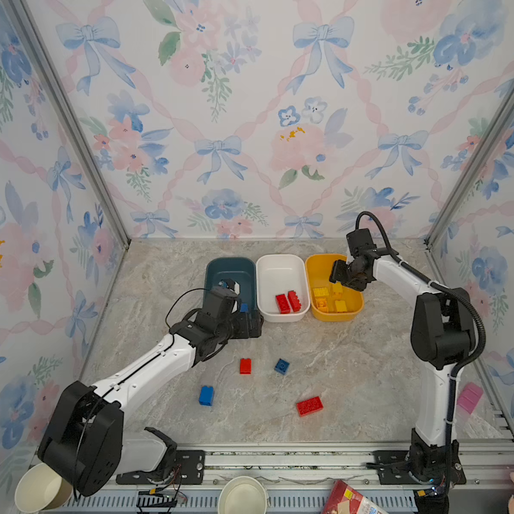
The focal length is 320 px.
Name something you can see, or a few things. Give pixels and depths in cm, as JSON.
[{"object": "yellow round lego piece", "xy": [321, 302], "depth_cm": 100.6}, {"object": "blue lego brick", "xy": [206, 393], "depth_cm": 85.3}, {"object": "yellow lego brick", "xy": [321, 294], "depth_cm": 105.4}, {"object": "dark blue square lego", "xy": [282, 366], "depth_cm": 89.9}, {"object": "red lego brick", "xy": [284, 308], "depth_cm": 102.3}, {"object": "red lego brick", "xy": [296, 305], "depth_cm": 102.4}]
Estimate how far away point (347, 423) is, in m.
0.823
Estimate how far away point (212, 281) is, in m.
1.092
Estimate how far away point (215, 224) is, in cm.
121.1
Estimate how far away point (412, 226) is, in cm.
123.3
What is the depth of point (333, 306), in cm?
103.4
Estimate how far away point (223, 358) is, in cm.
93.7
